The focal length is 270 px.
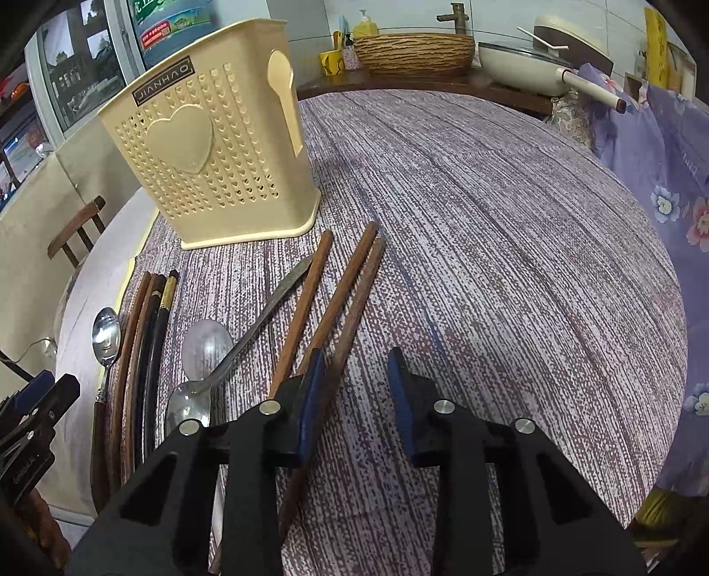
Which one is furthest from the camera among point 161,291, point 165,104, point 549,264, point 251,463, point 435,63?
point 435,63

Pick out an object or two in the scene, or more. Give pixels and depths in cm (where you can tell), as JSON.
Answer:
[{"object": "woven basket", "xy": [414, 51]}, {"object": "cream pan", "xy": [527, 62]}, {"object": "purple striped tablecloth", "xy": [510, 248], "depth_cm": 16.0}, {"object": "floral purple cloth", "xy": [665, 177]}]

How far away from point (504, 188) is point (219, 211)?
0.772ft

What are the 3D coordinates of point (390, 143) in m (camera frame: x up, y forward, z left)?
(0.159, 0.272, -0.039)

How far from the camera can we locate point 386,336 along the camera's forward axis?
0.448 ft

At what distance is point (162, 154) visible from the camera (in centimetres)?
13.5

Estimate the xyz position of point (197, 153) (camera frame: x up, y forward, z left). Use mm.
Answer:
(85, 138, 101)

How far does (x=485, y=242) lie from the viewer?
0.546 ft

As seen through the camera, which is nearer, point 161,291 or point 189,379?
point 189,379

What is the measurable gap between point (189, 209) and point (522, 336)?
242 millimetres

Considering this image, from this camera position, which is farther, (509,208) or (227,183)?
(509,208)

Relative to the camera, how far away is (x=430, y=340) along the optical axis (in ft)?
0.431

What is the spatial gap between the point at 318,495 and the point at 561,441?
114 mm

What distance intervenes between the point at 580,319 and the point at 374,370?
12.6 centimetres

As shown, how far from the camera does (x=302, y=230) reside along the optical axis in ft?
0.635

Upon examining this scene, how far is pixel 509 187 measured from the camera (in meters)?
0.204

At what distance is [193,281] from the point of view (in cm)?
18.4

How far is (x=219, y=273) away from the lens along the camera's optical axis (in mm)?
184
